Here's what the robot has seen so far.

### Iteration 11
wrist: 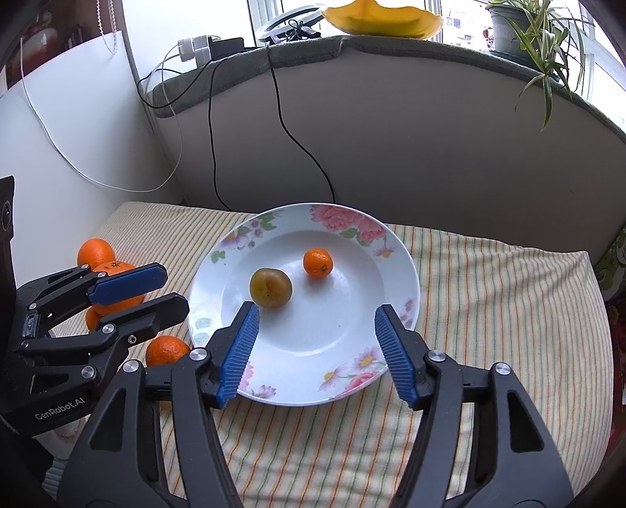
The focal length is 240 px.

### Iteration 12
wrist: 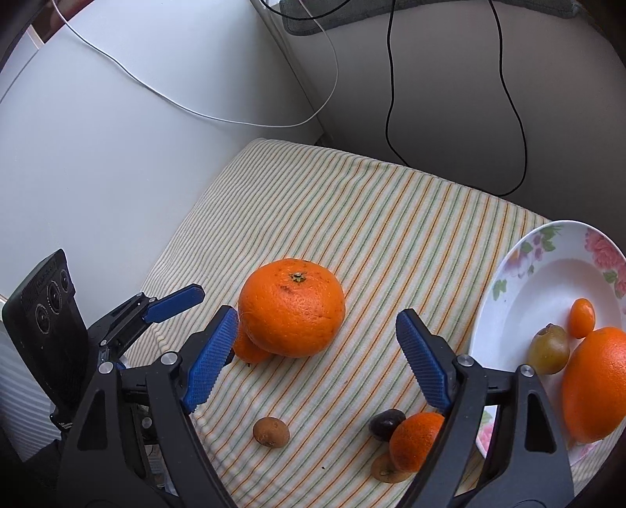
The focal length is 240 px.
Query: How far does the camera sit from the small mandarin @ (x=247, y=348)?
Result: 16.4 cm
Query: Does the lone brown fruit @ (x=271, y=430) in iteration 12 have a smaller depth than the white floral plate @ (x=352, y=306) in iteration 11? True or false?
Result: true
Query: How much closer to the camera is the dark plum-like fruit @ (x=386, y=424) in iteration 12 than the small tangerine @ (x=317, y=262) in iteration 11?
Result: 8.4 cm
